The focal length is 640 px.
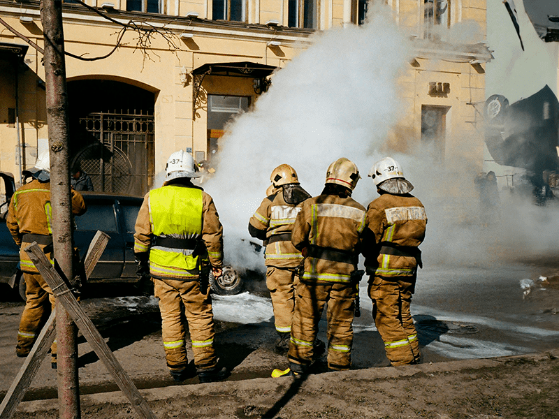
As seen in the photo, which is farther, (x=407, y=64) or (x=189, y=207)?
(x=407, y=64)

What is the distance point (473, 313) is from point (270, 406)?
453 cm

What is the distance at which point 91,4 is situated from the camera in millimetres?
13587

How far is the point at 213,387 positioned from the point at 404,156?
1215 cm

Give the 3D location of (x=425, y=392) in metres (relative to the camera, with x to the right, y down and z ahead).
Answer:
(0.95, 1.21, 4.39)

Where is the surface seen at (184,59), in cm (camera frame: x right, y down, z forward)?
(-226, -357, 1499)

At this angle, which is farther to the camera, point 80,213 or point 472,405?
point 80,213

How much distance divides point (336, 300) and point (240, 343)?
5.05 feet

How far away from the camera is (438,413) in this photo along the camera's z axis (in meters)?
4.08

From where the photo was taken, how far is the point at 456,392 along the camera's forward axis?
14.6 ft

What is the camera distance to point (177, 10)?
48.8 feet

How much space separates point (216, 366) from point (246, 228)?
160 inches

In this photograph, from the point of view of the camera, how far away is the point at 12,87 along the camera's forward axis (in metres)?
13.4

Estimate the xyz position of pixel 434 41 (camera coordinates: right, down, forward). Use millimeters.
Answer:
(4070, -4476, 17670)

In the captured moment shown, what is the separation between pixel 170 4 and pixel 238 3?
6.00 feet

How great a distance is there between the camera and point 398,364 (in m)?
5.02

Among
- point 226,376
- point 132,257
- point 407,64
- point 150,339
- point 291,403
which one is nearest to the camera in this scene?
point 291,403

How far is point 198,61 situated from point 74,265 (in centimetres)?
1280

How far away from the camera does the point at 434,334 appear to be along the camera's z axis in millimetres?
6675

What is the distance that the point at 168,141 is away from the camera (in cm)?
1497

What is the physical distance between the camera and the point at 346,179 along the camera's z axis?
493cm

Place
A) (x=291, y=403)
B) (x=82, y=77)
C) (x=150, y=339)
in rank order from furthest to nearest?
(x=82, y=77), (x=150, y=339), (x=291, y=403)
